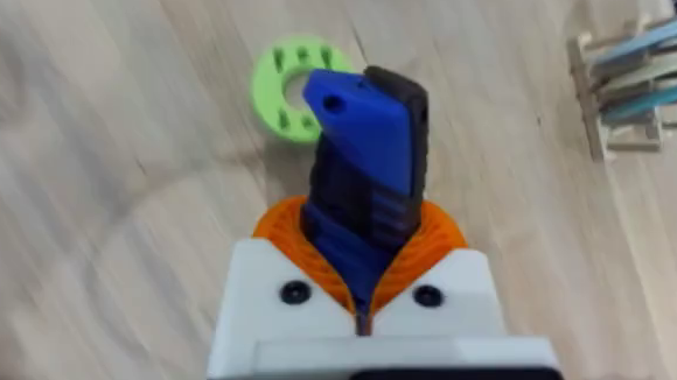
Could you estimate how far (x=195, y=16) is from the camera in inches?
13.97

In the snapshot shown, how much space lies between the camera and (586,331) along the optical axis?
45.8cm

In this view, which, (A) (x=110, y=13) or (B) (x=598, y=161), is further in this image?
(B) (x=598, y=161)

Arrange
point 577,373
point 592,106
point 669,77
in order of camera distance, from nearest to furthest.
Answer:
point 669,77 → point 592,106 → point 577,373

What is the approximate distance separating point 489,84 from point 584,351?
0.31 m

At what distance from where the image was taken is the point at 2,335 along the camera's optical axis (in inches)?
13.90

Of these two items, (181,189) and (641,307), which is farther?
(641,307)

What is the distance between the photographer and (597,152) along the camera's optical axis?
0.42 metres

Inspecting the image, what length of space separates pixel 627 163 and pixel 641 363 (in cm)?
23.4

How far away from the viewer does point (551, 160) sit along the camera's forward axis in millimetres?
423

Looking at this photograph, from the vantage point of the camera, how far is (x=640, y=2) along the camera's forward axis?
423 mm

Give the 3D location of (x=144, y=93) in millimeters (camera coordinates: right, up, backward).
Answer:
(-159, 79, -353)

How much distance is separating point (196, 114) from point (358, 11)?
168 mm

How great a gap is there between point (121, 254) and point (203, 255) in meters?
0.07

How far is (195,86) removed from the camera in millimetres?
359

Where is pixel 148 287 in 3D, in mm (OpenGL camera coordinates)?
(-161, -83, -368)

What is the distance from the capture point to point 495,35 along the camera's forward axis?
0.40 m

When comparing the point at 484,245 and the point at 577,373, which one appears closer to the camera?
the point at 484,245

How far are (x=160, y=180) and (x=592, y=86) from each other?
0.41 metres

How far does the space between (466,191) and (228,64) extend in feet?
0.81

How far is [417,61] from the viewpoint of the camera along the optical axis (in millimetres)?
389

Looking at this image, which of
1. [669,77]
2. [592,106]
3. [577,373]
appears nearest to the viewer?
[669,77]

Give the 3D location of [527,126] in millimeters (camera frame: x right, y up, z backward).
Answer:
(186, 63, -415)
